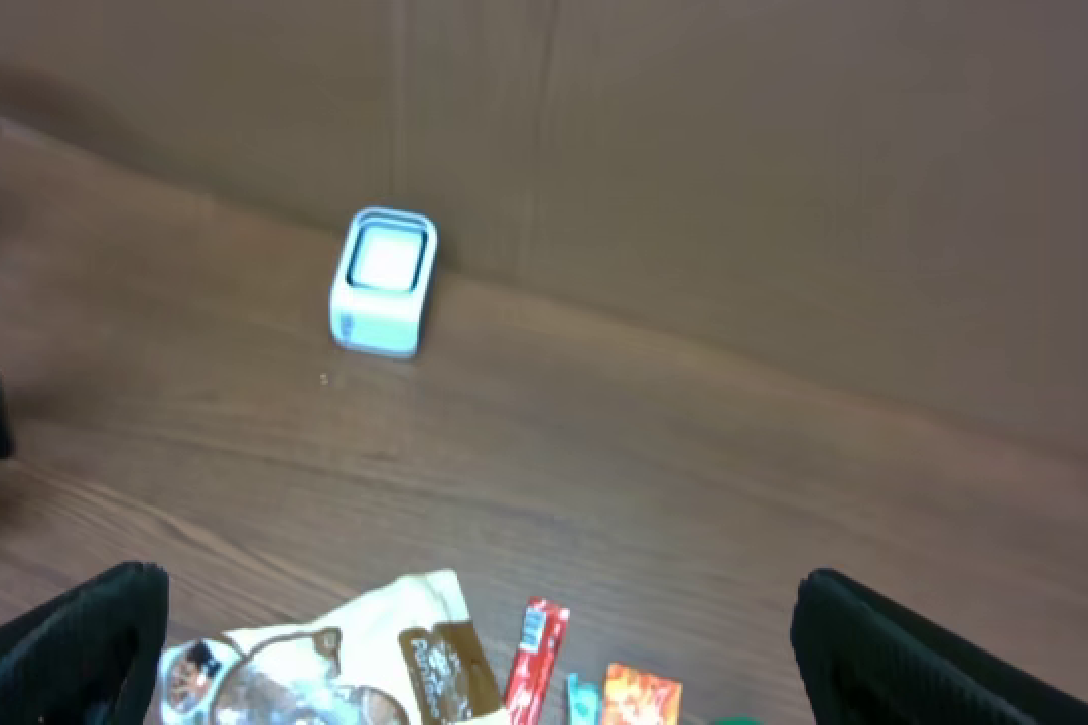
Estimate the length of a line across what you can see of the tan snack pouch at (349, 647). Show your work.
Physical size ~ 21.9 cm
Edges: (176, 647), (480, 647)
Size in the image = 480 - 176 = 304 px
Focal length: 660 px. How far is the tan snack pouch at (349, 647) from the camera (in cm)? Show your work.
Depth = focal length * physical size / size in the image = 660 * 21.9 / 304 = 47.5 cm
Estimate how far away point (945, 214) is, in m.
0.520
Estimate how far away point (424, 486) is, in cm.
58.4
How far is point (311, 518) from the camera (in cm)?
56.0
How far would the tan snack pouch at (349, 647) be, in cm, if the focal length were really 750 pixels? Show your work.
Depth = focal length * physical size / size in the image = 750 * 21.9 / 304 = 54.0 cm
